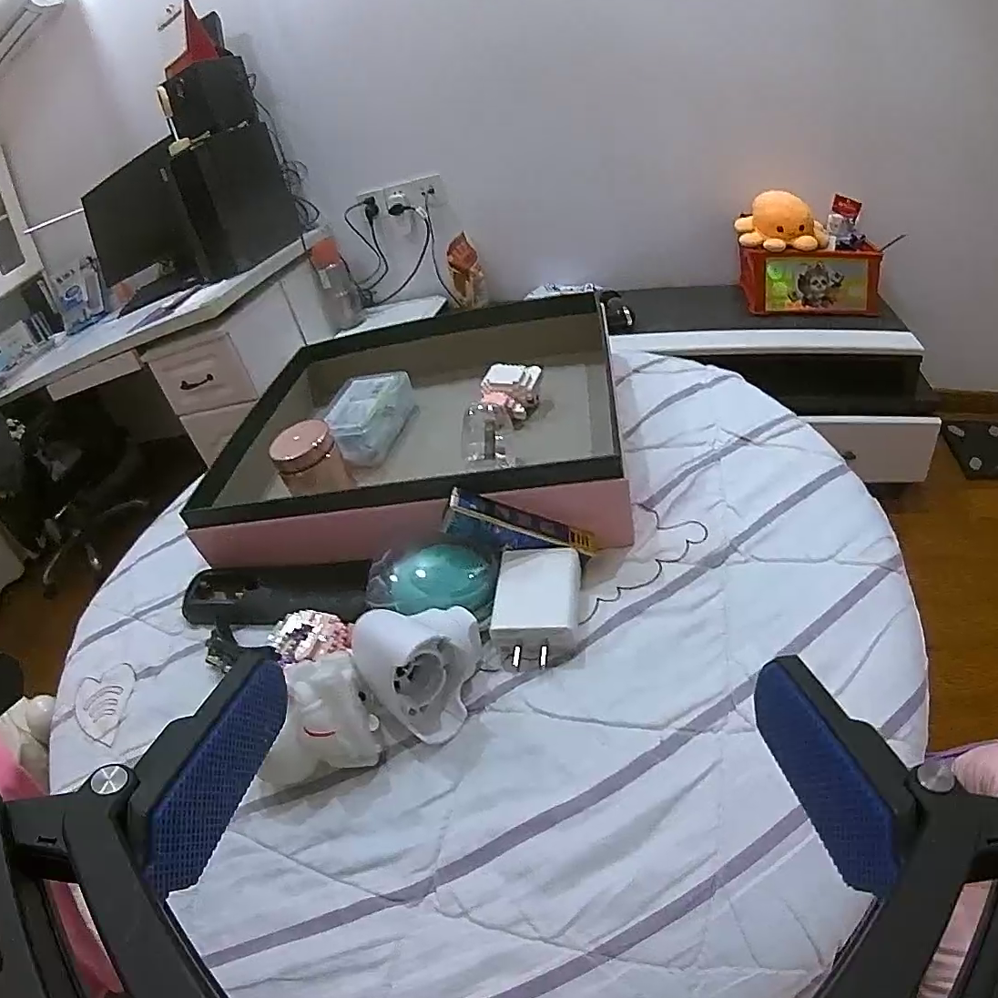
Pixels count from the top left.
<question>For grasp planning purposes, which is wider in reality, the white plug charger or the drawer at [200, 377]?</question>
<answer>the drawer</answer>
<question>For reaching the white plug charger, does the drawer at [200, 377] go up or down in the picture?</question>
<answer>down</answer>
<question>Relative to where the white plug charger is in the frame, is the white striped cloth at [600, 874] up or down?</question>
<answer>down</answer>
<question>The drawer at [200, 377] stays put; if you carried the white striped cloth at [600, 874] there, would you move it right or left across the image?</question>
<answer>left</answer>
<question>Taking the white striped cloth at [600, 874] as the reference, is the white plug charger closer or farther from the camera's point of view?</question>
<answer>farther</answer>
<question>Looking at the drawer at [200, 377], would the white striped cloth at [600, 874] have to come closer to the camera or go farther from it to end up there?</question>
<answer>farther</answer>
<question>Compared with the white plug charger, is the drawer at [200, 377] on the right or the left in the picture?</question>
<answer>left</answer>
